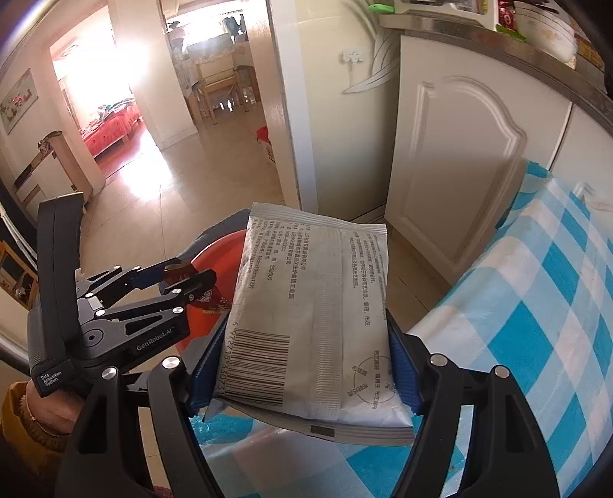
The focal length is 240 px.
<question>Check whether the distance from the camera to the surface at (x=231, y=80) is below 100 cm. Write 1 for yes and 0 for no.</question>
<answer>0</answer>
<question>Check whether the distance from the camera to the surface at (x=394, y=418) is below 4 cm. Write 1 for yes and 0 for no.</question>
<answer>0</answer>
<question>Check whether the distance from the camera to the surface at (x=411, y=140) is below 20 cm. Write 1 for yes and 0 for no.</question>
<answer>0</answer>
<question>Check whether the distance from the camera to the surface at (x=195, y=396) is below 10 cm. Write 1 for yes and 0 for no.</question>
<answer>1</answer>
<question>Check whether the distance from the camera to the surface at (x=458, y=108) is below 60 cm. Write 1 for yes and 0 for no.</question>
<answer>1</answer>
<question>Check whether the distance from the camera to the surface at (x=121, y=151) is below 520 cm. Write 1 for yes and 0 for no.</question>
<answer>1</answer>
